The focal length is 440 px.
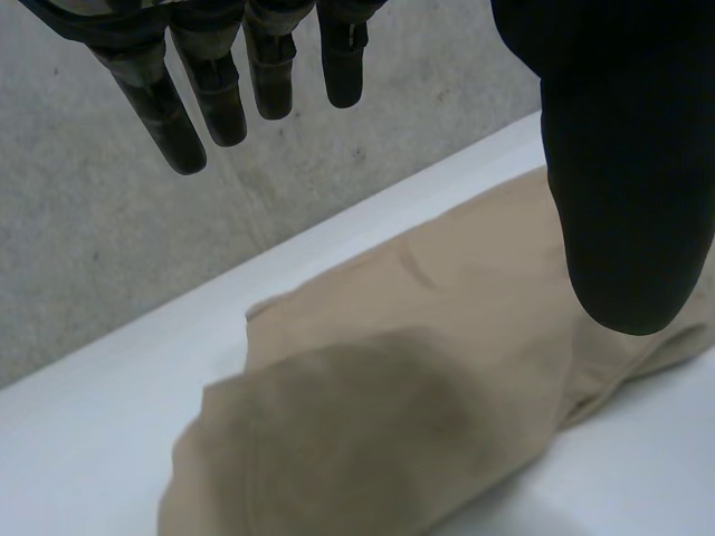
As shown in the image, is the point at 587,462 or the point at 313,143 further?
the point at 313,143

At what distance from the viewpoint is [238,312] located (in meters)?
0.552

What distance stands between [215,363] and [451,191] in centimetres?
42.0

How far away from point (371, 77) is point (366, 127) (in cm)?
8.2

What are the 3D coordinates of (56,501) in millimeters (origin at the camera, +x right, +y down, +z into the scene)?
(-253, 193, 363)

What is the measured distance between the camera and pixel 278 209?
68.7cm

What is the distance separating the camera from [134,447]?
15.60 inches

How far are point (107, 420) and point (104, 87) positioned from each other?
0.408 metres

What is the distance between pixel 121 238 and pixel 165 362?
7.88 inches

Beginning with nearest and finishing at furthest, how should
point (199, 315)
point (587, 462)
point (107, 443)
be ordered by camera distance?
1. point (587, 462)
2. point (107, 443)
3. point (199, 315)

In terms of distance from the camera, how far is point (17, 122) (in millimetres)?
517

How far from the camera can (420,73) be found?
0.770 m

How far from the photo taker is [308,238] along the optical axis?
2.223 ft

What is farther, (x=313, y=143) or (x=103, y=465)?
(x=313, y=143)

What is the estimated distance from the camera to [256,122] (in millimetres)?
647

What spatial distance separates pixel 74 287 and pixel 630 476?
2.073ft

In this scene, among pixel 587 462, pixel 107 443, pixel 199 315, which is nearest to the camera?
pixel 587 462

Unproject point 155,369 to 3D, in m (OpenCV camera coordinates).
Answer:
(-0.229, 0.110, 0.493)

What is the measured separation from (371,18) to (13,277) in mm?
638

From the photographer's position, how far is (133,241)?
0.596 meters

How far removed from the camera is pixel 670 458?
11.27 inches

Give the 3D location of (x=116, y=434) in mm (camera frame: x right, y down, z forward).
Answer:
(-231, 156, 415)

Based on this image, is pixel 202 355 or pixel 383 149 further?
pixel 383 149
